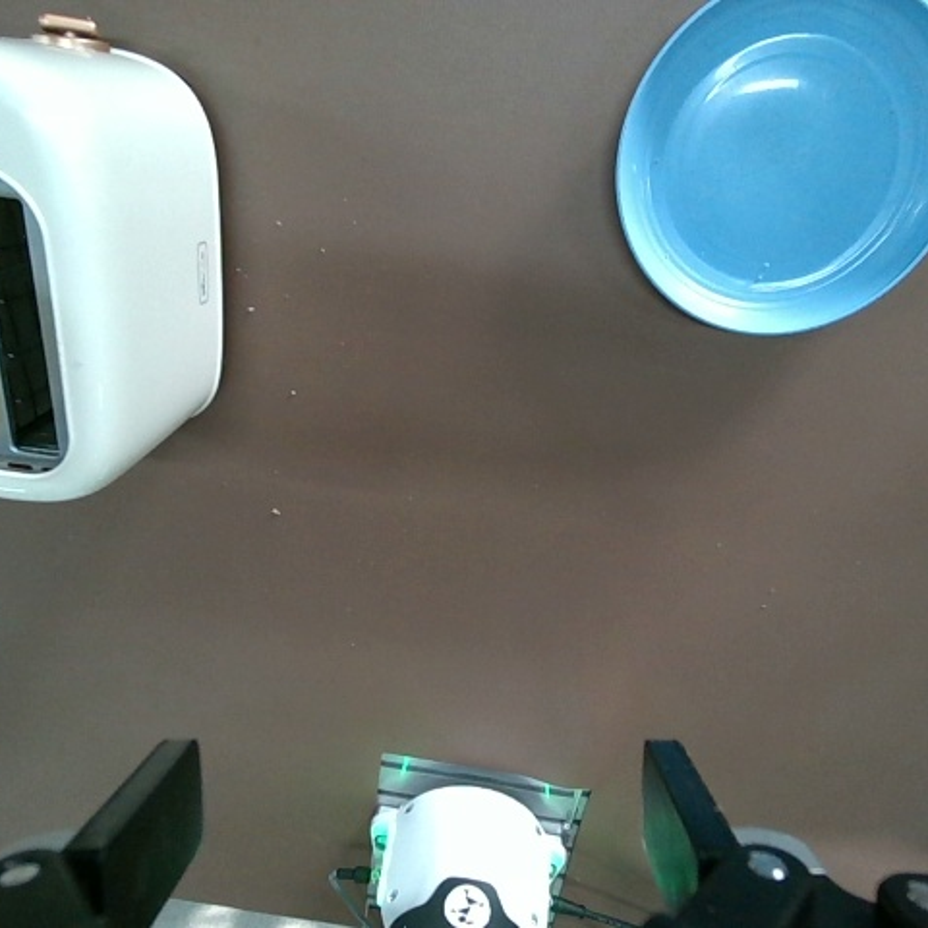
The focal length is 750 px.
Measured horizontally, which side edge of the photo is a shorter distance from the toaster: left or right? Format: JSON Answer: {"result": "left"}
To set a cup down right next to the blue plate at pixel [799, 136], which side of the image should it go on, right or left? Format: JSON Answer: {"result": "right"}
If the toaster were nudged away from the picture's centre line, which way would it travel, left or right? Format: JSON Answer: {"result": "left"}
